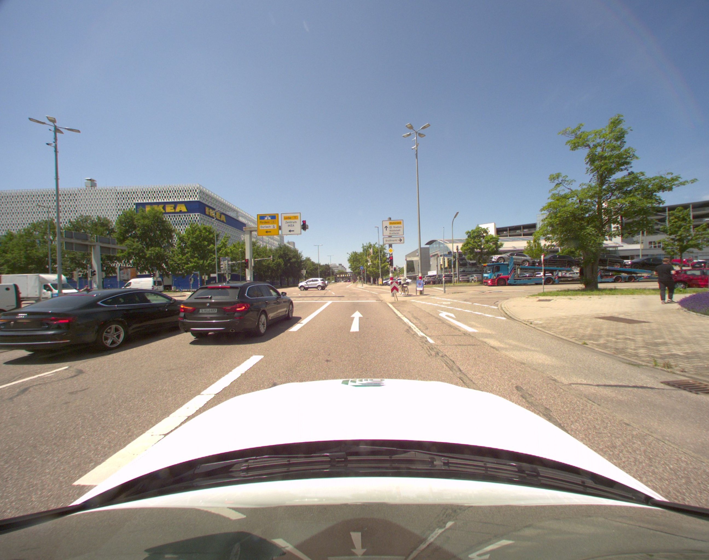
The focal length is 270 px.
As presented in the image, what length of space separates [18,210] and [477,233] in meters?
116

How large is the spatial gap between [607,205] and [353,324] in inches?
805

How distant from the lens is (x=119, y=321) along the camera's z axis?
6.39 metres

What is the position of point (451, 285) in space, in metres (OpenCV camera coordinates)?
(12.68, 0.89, 36.61)

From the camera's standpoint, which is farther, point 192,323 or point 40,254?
point 40,254

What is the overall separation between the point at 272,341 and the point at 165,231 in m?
69.1

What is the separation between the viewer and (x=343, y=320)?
9.85 metres

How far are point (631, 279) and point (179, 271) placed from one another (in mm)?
77762

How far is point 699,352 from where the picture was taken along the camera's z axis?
518 centimetres

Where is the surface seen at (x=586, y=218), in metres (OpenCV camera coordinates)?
(16.19, -4.22, 18.90)

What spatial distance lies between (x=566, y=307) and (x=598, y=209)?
11.4 meters

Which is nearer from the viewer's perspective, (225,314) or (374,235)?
(225,314)

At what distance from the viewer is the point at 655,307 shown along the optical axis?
10288 mm

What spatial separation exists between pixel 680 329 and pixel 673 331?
30 centimetres

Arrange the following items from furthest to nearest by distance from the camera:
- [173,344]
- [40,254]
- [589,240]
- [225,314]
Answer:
1. [40,254]
2. [589,240]
3. [173,344]
4. [225,314]

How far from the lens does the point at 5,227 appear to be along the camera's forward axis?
73080 mm

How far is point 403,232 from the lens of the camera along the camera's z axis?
21.1 m

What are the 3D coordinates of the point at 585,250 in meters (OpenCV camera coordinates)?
(15.69, -1.90, 18.44)

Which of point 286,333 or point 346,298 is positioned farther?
point 346,298

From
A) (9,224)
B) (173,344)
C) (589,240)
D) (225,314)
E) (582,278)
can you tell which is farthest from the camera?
(9,224)

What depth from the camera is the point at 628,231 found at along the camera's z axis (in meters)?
17.0

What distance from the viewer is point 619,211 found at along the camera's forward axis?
18.3m

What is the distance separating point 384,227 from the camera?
2123 cm
